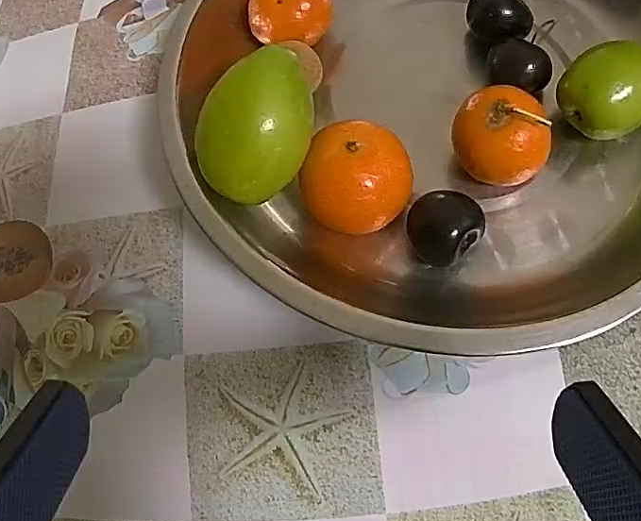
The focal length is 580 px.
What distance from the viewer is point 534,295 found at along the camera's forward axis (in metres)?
0.20

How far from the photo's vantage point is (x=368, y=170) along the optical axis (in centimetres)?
19.1

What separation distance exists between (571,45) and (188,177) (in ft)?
0.59

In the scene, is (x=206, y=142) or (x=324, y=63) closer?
(x=206, y=142)

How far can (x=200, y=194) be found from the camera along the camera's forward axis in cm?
19.4

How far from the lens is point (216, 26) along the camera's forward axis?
0.774 feet

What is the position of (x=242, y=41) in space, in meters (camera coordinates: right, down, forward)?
(-0.035, -0.098, 0.244)

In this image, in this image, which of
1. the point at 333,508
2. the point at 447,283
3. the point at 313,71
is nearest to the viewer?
the point at 333,508

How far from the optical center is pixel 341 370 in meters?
0.20

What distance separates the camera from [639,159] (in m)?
0.21

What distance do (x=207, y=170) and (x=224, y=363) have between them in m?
0.07

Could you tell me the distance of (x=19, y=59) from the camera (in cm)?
27.7

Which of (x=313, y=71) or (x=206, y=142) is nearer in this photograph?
(x=206, y=142)

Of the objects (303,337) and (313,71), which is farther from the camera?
(313,71)

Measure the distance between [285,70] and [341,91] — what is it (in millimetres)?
60

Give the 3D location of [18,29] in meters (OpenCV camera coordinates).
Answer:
(-0.179, -0.134, 0.288)

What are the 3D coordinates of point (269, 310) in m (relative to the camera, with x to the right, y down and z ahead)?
(-0.019, 0.019, 0.211)

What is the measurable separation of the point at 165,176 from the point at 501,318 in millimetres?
147

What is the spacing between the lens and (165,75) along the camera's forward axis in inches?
8.52

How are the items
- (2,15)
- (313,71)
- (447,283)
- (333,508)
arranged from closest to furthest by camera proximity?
(333,508) < (447,283) < (313,71) < (2,15)

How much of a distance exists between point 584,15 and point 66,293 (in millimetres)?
267

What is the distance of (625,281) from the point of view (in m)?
0.17

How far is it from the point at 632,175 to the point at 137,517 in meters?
0.23
